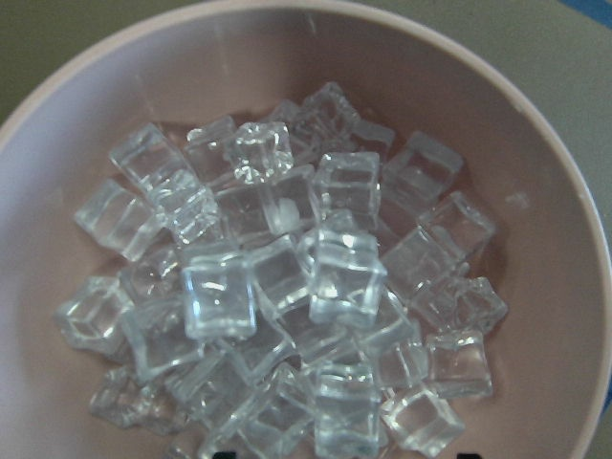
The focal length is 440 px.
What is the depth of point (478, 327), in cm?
17.9
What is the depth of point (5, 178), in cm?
12.8
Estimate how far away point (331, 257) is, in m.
0.134
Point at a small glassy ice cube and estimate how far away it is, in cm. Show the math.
Position in the image: (116, 217)
Edges: (90, 199), (149, 243)
Span in pixels = √((149 − 90)² + (243 − 199)²) = 74 px
Real span ≈ 2.8 cm
Distance from the camera = focal length × real span ÷ span in pixels = 440 × 2.8 ÷ 74 = 16.6 cm
